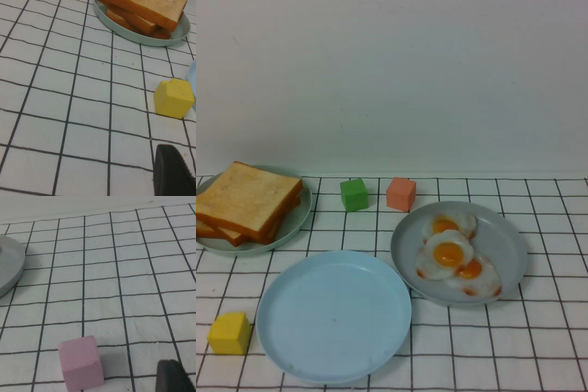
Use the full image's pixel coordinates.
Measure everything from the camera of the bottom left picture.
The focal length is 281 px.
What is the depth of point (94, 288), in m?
0.371
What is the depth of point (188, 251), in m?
0.408
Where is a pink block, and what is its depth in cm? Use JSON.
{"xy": [81, 363], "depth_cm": 23.9}
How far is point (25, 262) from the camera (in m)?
0.437
